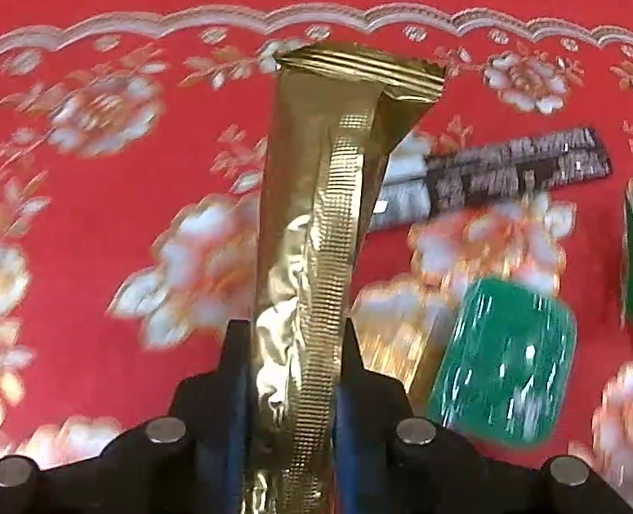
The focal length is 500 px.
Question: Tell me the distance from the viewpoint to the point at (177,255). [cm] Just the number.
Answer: 16.6

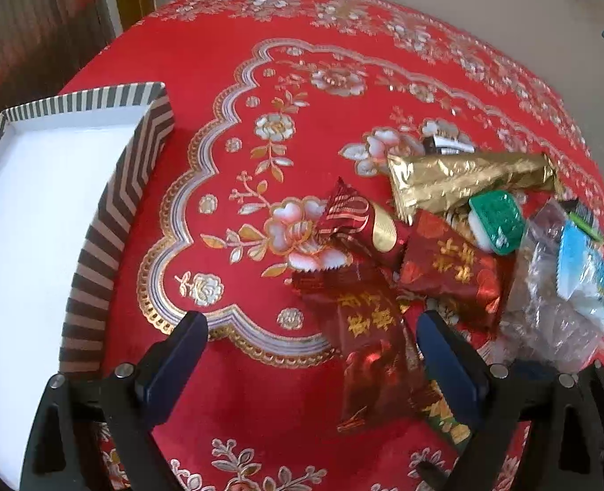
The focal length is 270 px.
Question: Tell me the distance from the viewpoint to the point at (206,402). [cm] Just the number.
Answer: 10.8

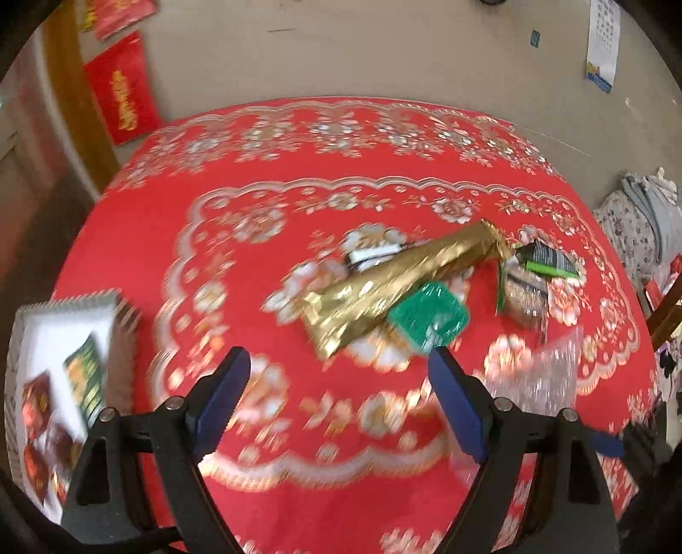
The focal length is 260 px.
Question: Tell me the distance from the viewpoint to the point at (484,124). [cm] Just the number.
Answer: 42.0

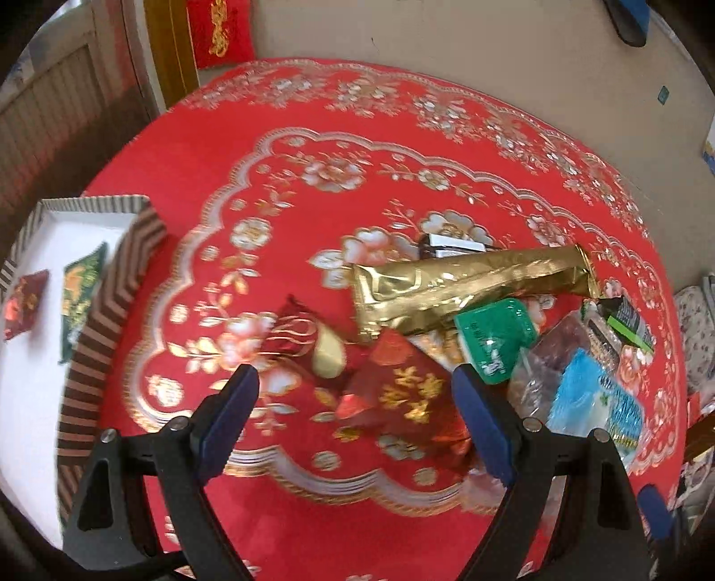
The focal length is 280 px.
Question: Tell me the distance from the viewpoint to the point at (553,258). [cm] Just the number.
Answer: 13.8

